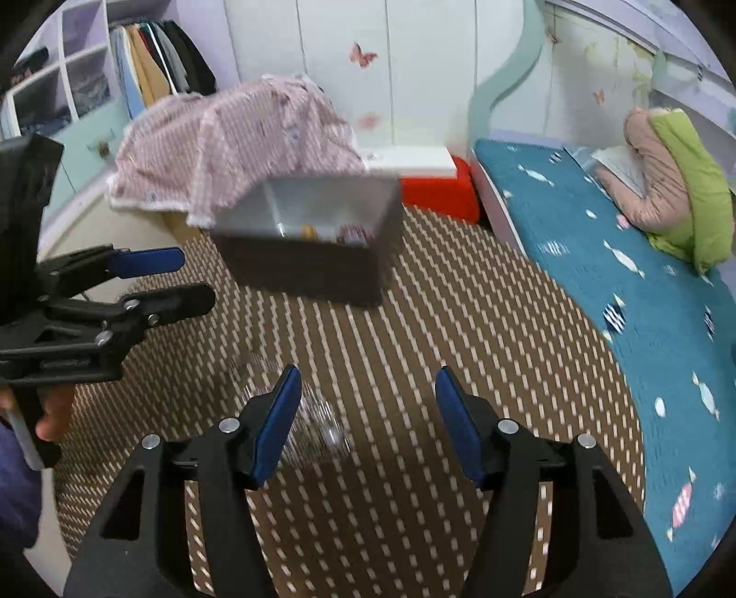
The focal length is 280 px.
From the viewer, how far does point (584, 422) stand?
136mm

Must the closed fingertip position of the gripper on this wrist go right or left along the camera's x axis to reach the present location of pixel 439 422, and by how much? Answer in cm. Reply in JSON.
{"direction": "right", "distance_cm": 4.3}

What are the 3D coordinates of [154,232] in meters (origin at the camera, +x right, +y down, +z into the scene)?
(-0.813, -0.260, 0.841)

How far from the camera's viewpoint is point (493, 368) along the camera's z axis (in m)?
0.175

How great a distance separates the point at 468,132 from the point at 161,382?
1492mm

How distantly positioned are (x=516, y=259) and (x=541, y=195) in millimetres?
831

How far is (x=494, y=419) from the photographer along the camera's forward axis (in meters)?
0.079

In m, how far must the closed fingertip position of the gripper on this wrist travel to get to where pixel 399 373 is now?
0.058

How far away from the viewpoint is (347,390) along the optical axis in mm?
178

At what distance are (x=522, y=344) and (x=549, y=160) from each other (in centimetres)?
131.2

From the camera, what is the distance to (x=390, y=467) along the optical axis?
0.469ft

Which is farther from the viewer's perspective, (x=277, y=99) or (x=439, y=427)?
(x=277, y=99)

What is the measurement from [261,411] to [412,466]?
10.2 cm

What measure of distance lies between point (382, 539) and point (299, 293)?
19.0 cm

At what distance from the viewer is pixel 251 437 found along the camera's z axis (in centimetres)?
7.1

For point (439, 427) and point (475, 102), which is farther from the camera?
point (475, 102)

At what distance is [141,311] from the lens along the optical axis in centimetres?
10.0

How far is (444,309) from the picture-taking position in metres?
0.213

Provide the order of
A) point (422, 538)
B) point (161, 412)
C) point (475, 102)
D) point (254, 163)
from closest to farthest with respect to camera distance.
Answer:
point (422, 538)
point (161, 412)
point (254, 163)
point (475, 102)

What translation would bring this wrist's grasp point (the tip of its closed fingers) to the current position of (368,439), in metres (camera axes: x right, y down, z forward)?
(0.000, 0.047, 0.026)

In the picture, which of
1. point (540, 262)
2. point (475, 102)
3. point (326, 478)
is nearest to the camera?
point (326, 478)

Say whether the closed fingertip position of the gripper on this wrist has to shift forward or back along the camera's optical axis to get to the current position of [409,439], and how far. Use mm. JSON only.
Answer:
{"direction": "forward", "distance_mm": 24}

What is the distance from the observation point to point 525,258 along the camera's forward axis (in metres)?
0.240

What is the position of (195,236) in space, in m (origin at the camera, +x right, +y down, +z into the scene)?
(-0.659, -0.243, 0.930)

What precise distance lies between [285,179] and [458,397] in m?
0.247

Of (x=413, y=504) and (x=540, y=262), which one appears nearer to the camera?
(x=413, y=504)

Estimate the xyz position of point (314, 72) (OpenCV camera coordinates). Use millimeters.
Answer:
(-253, -1080, 1016)
